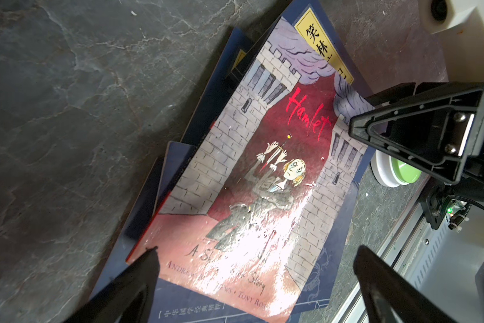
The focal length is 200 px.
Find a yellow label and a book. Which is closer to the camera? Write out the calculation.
Yellow label: at (309, 27), depth ≈ 20.3 cm
Book: at (238, 230), depth ≈ 15.0 cm
Depths: 15.0 < 20.3
Answer: book
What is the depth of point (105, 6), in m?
0.142
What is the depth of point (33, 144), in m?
0.123
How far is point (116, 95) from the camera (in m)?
0.144
